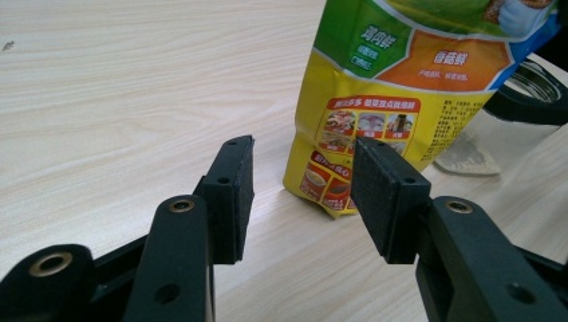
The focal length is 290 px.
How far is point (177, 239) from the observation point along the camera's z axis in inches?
2.45

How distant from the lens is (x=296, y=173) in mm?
188

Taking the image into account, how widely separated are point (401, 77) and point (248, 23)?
0.927ft

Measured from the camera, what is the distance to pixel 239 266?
171 mm

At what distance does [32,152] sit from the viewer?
0.192 m

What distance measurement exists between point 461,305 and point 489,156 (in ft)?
0.934

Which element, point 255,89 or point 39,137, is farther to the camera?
point 255,89

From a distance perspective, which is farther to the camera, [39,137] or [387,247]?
[39,137]

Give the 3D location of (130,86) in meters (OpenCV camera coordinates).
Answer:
(-0.132, -0.064, 0.249)

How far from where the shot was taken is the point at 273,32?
14.24 inches

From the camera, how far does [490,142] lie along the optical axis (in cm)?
29.9

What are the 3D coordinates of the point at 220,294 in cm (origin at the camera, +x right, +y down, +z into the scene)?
(-3.5, 7.3, 15.9)

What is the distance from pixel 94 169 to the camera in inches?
7.58

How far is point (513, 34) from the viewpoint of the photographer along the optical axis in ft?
0.432

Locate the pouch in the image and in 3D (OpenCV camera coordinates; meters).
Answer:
[374,86], at (0.042, -0.035, 0.135)

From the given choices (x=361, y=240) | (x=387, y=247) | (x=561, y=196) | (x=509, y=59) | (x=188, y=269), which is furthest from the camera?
(x=561, y=196)

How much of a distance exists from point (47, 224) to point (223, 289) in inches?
4.22

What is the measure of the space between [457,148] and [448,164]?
2.9cm
